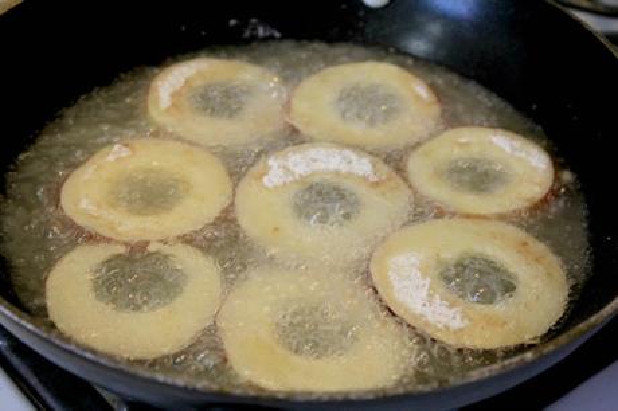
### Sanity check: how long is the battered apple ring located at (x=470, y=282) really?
~2.9 in

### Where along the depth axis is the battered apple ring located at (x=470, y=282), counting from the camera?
~17.8 in

